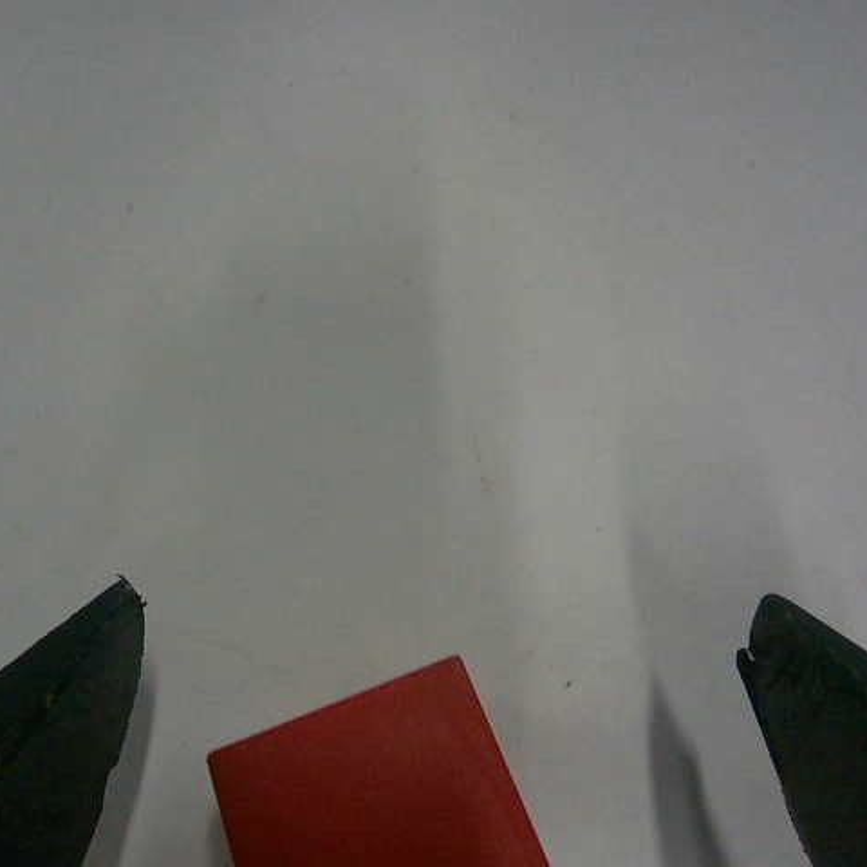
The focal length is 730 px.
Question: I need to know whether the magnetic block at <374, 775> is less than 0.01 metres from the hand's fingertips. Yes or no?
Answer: No

